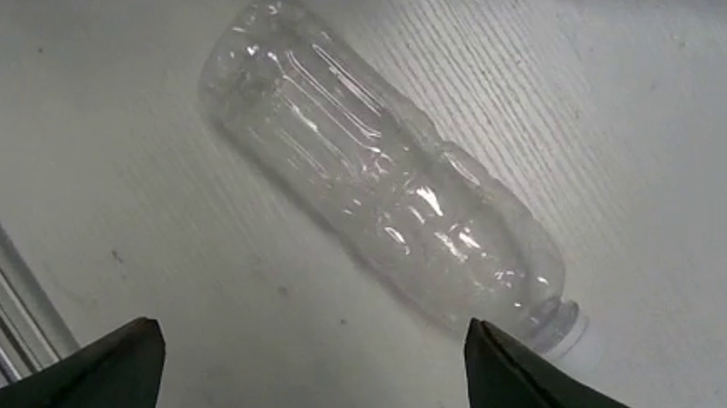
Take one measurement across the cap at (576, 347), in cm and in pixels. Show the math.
True size ≈ 2.2 cm
Edges: (564, 336), (597, 365)
Size in pixels = sqrt((597 - 564)^2 + (365 - 336)^2) = 44 px
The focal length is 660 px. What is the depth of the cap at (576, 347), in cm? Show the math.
Distance = focal length * true size / size in pixels = 660 * 2.2 / 44 = 33.0 cm
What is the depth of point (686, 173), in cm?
31.3
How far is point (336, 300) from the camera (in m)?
0.328
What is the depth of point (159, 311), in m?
0.335
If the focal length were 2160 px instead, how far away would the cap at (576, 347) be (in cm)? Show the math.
Distance = focal length * true size / size in pixels = 2160 * 2.2 / 44 = 108.0 cm
